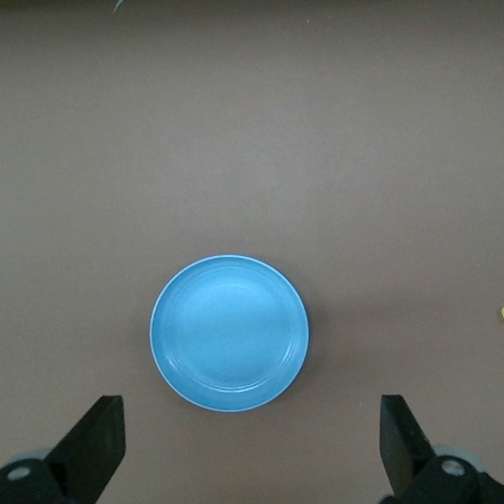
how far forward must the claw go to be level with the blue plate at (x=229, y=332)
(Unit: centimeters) Approximately 39.1 centimeters.
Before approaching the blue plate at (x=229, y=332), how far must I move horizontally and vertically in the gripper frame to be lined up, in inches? It's 2.2 inches to the left and 3.6 inches down.
